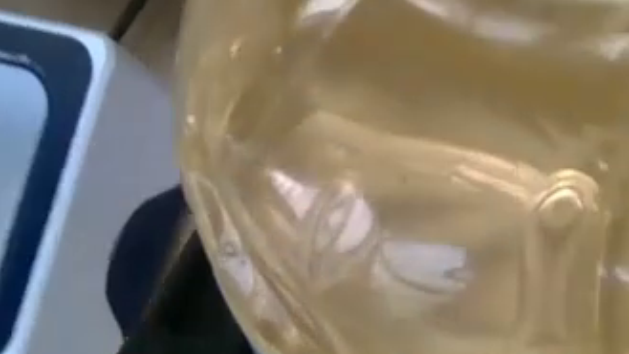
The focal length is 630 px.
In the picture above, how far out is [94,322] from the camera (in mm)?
187

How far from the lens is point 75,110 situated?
17.2 cm

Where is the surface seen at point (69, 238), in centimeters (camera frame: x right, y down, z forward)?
(-6.3, 1.6, 17.1)

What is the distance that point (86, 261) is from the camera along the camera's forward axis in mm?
178

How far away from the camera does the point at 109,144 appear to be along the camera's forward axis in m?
0.176

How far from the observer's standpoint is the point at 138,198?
7.58 inches

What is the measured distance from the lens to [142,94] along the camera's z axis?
0.184 m

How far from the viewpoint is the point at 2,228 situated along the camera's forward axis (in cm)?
17.2

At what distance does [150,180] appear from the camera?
0.643 feet

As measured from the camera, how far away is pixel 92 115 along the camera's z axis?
0.170 meters
